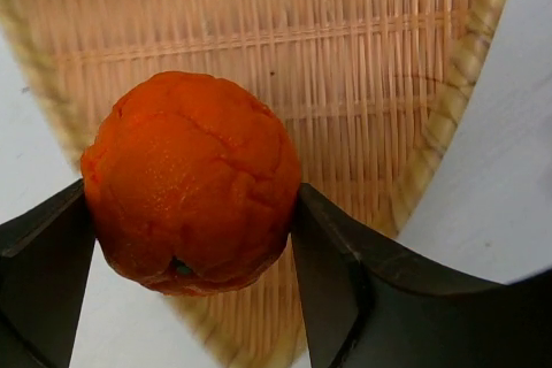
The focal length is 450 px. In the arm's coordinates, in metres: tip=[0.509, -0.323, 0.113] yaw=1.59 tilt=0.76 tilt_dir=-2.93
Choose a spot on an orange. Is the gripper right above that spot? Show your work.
Orange: pixel (191, 165)
Spot straight below the gripper: (194, 192)
Gap right in the picture ≈ 0.007 m
Gap up in the picture ≈ 0.016 m
Picture right, in the arm's axes = (cos(yaw), sin(yaw)) = (cos(1.59), sin(1.59)) = (-0.019, 1.000)
Picture up, in the arm's axes = (-sin(yaw), cos(yaw)) = (-1.000, -0.019)
Move = gap right · picture right + gap up · picture up = 0.007 · (-0.019, 1.000) + 0.016 · (-1.000, -0.019) = (-0.016, 0.007) m
Target = tip + move = (0.509, -0.323) + (-0.016, 0.007) = (0.493, -0.316) m
Length of the move = √((-0.016)² + 0.007²) = 0.017 m
Lined up (within 0.02 m)? 0.017 < 0.02, so yes
